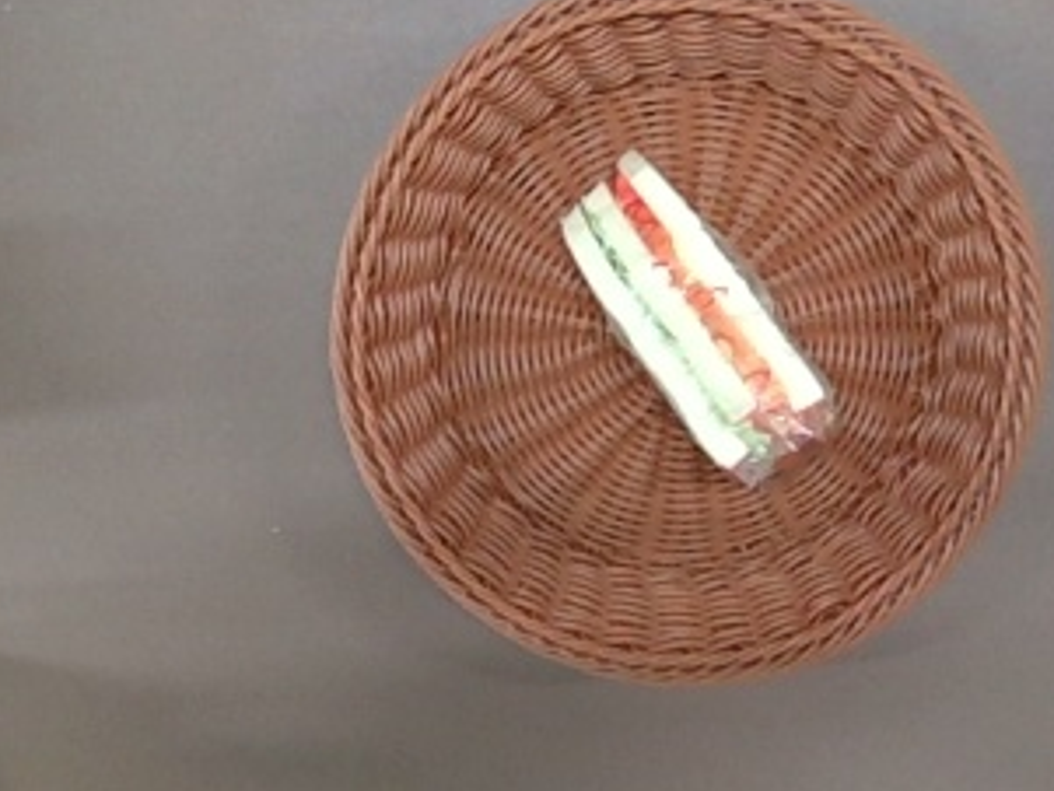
1. Would a sticker reading 'bigger of the pair' be misplaced if it went on the round reddish-brown basket at column 474, row 404 rather than the sandwich?
No.
2. If you moved each item into the custom-cut foam slot meant for the other, which would drop in easily, the round reddish-brown basket at column 474, row 404 or the sandwich?
The sandwich.
